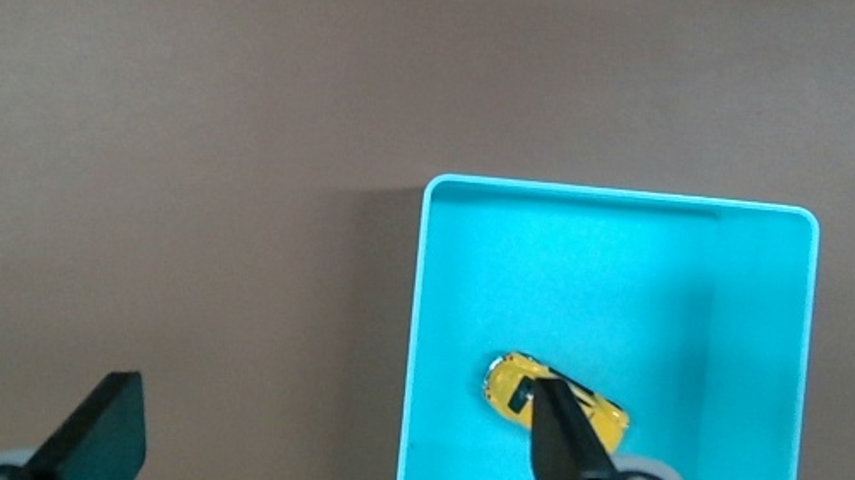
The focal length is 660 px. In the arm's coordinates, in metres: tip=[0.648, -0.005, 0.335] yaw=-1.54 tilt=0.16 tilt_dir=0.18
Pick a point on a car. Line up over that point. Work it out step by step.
Car: pixel (513, 371)
Spot straight below the gripper: (379, 248)
Offset right in the image ≈ 0.095 m
Offset up in the image ≈ -0.087 m
Image right, in the arm's axes = (cos(yaw), sin(yaw)) = (cos(-1.54), sin(-1.54)) = (0.031, -1.000)
Image up, in the arm's axes = (-sin(yaw), cos(yaw)) = (1.000, 0.031)
Move = offset right × image right + offset up × image up = 0.095 × (0.031, -1.000) + (-0.087) × (1.000, 0.031) = (-0.084, -0.098) m
Target = tip + move = (0.648, -0.005) + (-0.084, -0.098) = (0.564, -0.103) m
Distance to move = √((-0.084)² + (-0.098)²) = 0.129 m
Lined up before moving (within 0.02 m)? 0.129 ≥ 0.02, so no
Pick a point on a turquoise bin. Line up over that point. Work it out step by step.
Turquoise bin: pixel (669, 301)
Spot straight below the gripper: (379, 248)
Offset right in the image ≈ 0.218 m
Offset up in the image ≈ -0.042 m
Image right, in the arm's axes = (cos(yaw), sin(yaw)) = (cos(-1.54), sin(-1.54)) = (0.031, -1.000)
Image up, in the arm's axes = (-sin(yaw), cos(yaw)) = (1.000, 0.031)
Move = offset right × image right + offset up × image up = 0.218 × (0.031, -1.000) + (-0.042) × (1.000, 0.031) = (-0.035, -0.219) m
Target = tip + move = (0.648, -0.005) + (-0.035, -0.219) = (0.613, -0.224) m
Distance to move = √((-0.035)² + (-0.219)²) = 0.222 m
Lined up before moving (within 0.02 m)? 0.222 ≥ 0.02, so no
